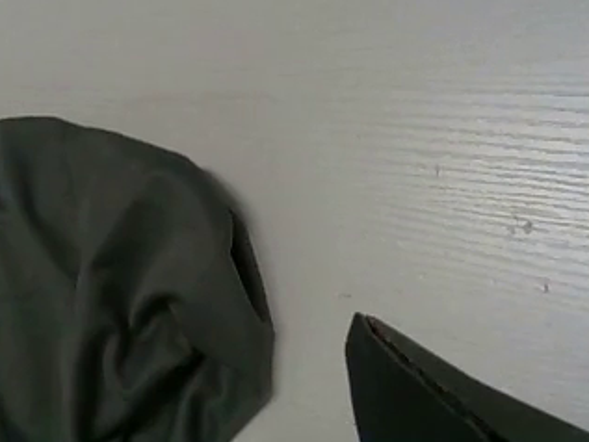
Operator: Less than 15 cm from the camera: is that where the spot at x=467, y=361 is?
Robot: No
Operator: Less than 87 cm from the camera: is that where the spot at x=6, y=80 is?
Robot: Yes
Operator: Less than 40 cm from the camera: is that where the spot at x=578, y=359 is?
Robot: Yes
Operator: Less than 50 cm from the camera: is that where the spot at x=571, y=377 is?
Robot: Yes
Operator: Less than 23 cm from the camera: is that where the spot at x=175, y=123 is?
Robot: No
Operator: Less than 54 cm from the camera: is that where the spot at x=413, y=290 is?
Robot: Yes
